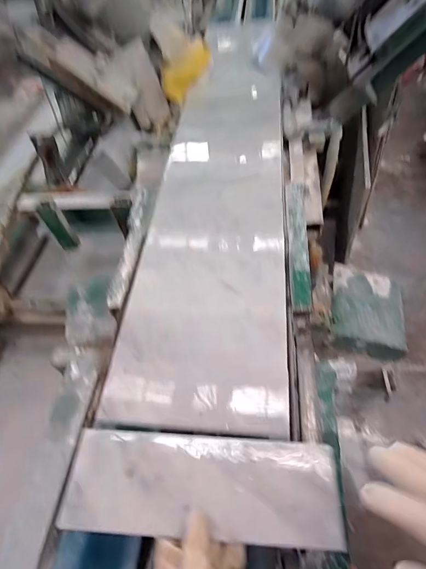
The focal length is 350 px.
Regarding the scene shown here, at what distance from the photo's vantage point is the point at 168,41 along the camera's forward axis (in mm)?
1074

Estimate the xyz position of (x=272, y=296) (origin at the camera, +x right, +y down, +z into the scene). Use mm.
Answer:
(110, 22, 638)

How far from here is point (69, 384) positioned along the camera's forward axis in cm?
62.9

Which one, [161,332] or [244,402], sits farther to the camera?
[161,332]

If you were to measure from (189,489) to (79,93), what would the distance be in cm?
112.1

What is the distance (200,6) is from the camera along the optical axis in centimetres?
155.9

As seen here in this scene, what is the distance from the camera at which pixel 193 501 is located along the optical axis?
0.388m

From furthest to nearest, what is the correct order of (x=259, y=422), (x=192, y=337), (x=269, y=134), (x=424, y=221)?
(x=424, y=221), (x=269, y=134), (x=192, y=337), (x=259, y=422)

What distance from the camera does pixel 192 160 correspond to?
36.27 inches

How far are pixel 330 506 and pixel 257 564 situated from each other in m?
0.141

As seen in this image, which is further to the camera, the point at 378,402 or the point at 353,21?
the point at 378,402

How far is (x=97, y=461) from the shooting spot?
0.409 m

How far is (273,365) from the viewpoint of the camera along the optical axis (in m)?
0.567

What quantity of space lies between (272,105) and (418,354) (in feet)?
3.270

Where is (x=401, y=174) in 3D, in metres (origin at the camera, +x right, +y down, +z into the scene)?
(0.997, -0.585, 1.835)

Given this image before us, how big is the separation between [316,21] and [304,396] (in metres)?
1.052

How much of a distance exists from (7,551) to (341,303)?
0.930 m

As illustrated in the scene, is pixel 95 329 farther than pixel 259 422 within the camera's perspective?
Yes

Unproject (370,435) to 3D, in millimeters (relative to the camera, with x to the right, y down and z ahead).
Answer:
(526, 503, 1153)

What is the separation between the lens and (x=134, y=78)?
1097mm

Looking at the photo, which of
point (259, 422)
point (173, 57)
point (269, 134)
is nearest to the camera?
point (259, 422)

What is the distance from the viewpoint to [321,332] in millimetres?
981

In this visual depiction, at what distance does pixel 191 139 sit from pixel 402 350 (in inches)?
32.60
